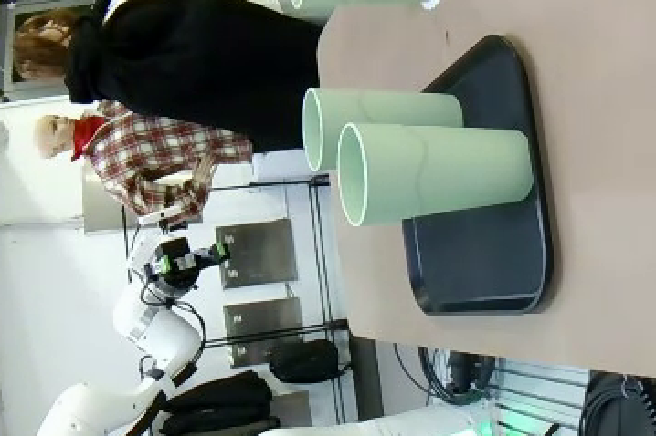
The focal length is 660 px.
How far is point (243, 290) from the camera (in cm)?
438.1
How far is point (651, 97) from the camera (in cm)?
42.0
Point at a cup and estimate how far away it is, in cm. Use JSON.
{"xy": [399, 174], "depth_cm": 51.3}
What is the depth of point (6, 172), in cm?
372.4
